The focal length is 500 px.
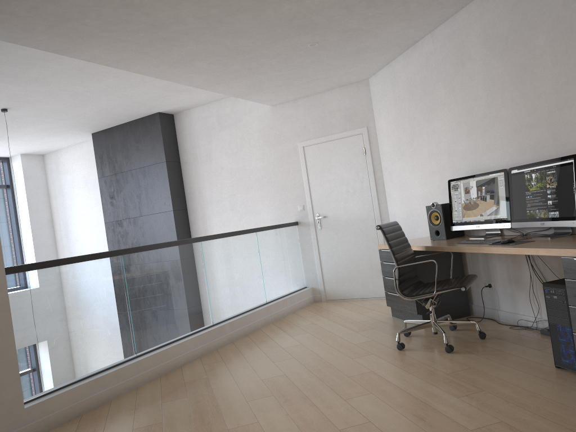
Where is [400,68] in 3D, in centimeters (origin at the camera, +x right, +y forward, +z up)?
(121, 535, 158)

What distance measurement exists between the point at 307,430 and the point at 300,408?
33cm

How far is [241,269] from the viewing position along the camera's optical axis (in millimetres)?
5507

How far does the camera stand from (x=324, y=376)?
3.54m

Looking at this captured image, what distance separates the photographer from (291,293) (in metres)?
6.34

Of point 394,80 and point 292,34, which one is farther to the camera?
point 394,80

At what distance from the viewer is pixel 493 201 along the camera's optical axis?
4004 millimetres

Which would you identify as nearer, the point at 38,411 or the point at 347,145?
the point at 38,411

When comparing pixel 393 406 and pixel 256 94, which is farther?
pixel 256 94

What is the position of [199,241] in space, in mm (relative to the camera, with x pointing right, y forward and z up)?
(-875, 4925, -247)

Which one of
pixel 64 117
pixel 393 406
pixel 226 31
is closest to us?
pixel 393 406

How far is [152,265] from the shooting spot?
14.4 feet

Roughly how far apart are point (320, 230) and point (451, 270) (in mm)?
2574

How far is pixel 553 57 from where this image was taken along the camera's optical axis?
11.2ft

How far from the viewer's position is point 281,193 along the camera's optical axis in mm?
6813

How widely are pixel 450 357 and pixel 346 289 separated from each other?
2.91m

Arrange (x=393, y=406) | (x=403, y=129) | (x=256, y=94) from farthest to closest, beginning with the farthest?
(x=256, y=94) → (x=403, y=129) → (x=393, y=406)

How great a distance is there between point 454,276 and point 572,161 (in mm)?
1727

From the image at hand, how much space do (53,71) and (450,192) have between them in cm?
413

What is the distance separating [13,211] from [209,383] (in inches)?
273

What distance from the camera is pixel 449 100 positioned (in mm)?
4607

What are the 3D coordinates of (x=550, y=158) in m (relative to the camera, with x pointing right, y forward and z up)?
(1.87, 3.55, 0.41)

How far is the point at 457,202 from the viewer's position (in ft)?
14.5
